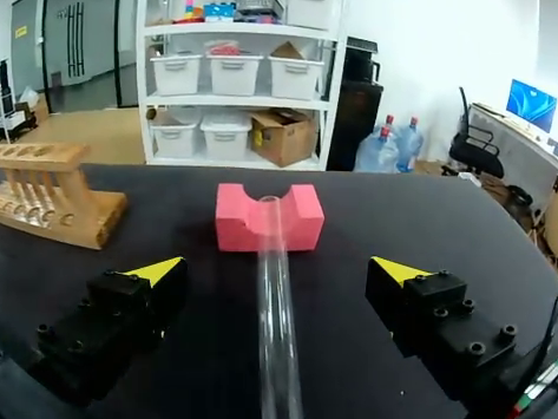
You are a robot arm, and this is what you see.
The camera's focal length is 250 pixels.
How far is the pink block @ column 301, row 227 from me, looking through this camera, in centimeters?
~19.1 centimeters
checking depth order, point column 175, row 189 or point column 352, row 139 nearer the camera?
Point column 175, row 189
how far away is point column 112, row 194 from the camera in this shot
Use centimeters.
~21.2 centimeters
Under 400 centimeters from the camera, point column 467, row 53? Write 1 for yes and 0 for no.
1
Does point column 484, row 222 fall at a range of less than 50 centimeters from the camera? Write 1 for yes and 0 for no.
1
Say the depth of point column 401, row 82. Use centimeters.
~169.0 centimeters
